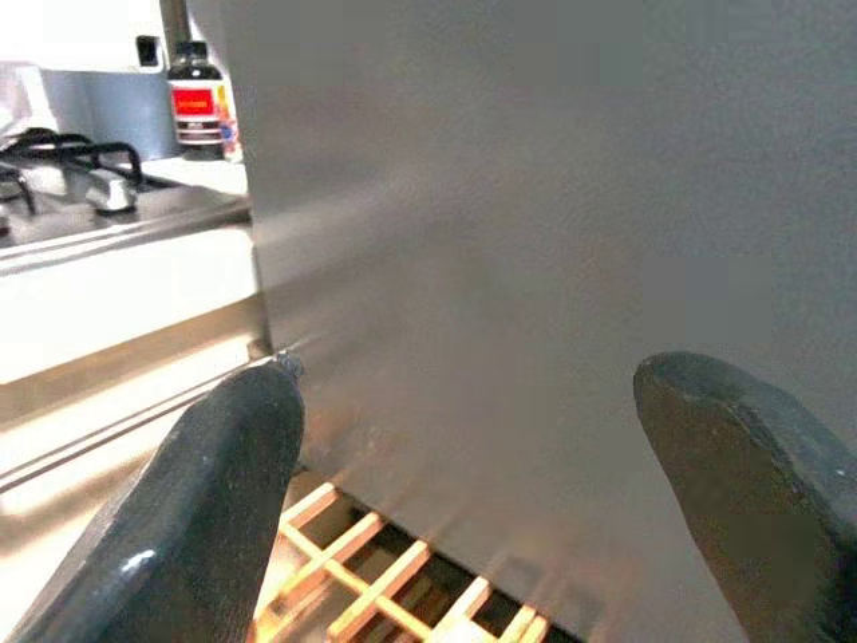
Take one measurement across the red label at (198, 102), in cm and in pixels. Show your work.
Physical span ≈ 4.5 cm
Edges: (173, 102), (214, 102)
Span in the image = 214 - 173 = 41 px
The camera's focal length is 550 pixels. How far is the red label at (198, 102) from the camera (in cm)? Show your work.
Depth = focal length × physical span / span in the image = 550 × 4.5 / 41 = 60.4 cm
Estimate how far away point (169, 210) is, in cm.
37.8
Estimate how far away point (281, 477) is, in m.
0.084
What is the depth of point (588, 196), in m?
0.195
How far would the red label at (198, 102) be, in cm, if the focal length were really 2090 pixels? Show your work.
Depth = focal length × physical span / span in the image = 2090 × 4.5 / 41 = 229.4 cm
